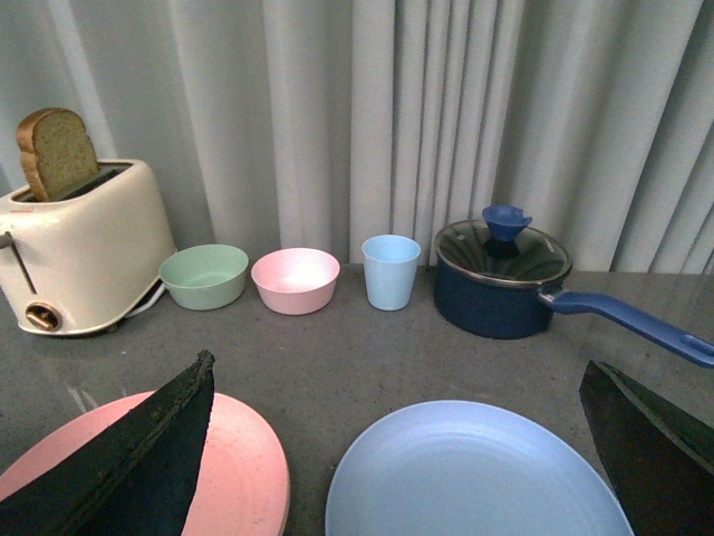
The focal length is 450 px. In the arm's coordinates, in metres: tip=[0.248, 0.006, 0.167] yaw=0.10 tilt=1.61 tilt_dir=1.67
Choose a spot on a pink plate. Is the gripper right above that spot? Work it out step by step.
Pink plate: pixel (241, 497)
Where the gripper would land: below the image
Gap right in the image ≈ -0.107 m
Gap up in the image ≈ 0.147 m
Image right, in the arm's axes = (cos(yaw), sin(yaw)) = (cos(0.10), sin(0.10)) = (0.995, 0.100)
Image up, in the arm's axes = (-sin(yaw), cos(yaw)) = (-0.100, 0.995)
Move = gap right × image right + gap up × image up = -0.107 × (0.995, 0.100) + 0.147 × (-0.100, 0.995) = (-0.121, 0.136) m
New position = tip + move = (0.248, 0.006) + (-0.121, 0.136) = (0.127, 0.142) m
Length of the move = √((-0.121)² + 0.136²) = 0.182 m
Lined up (within 0.02 m)? 0.182 ≥ 0.02, so no
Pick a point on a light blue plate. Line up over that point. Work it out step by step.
Light blue plate: pixel (450, 468)
Where the gripper would land: below the image
Gap right in the image ≈ 0.065 m
Gap up in the image ≈ 0.182 m
Image right, in the arm's axes = (cos(yaw), sin(yaw)) = (cos(0.10), sin(0.10)) = (0.995, 0.100)
Image up, in the arm's axes = (-sin(yaw), cos(yaw)) = (-0.100, 0.995)
Move = gap right × image right + gap up × image up = 0.065 × (0.995, 0.100) + 0.182 × (-0.100, 0.995) = (0.046, 0.188) m
New position = tip + move = (0.248, 0.006) + (0.046, 0.188) = (0.294, 0.194) m
Length of the move = √(0.046² + 0.188²) = 0.194 m
Already lined up (within 0.02 m)? 0.194 ≥ 0.02, so no
